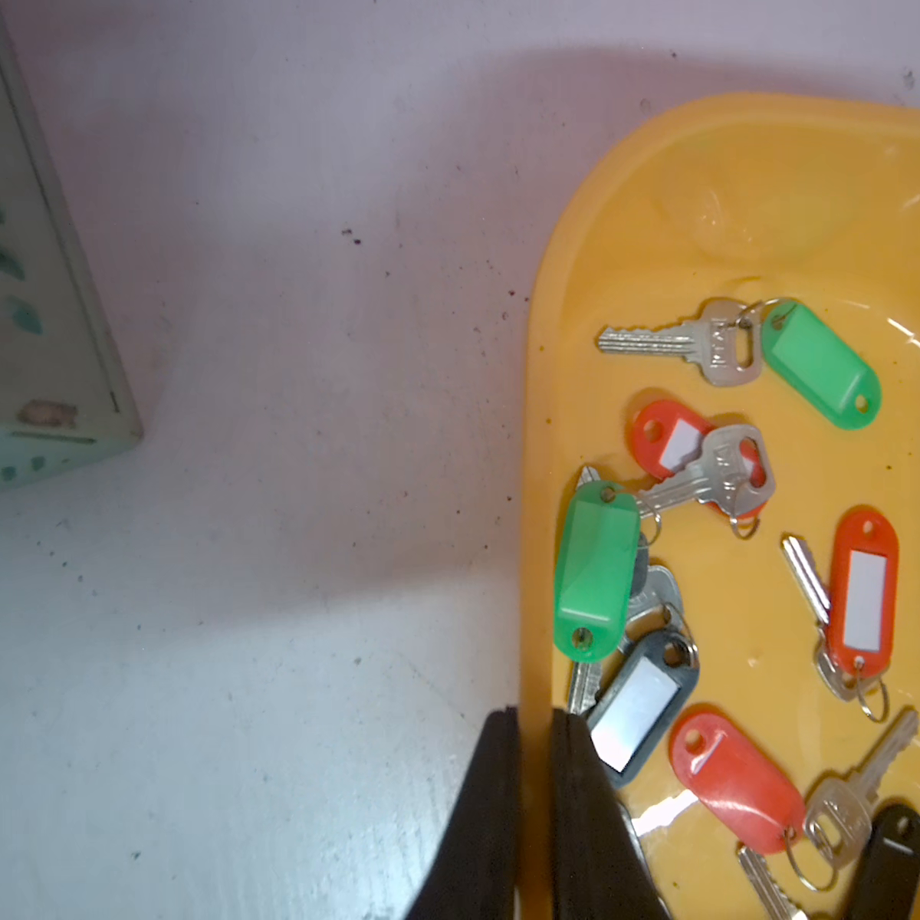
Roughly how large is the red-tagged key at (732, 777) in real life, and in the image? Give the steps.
Actual size ≈ 5.0 cm
Endpoints: (678, 725), (791, 835)
Size in pixels = √((791 − 678)² + (835 − 725)²) = 158 px
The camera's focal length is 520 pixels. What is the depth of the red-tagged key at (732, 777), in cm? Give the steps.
Distance = focal length × actual size ÷ size in pixels = 520 × 5.0 ÷ 158 = 16.5 cm
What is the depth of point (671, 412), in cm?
16.1
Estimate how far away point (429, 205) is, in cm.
15.6
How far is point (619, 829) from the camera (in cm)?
6.7
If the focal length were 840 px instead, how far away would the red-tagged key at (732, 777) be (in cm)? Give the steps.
Distance = focal length × actual size ÷ size in pixels = 840 × 5.0 ÷ 158 = 26.6 cm
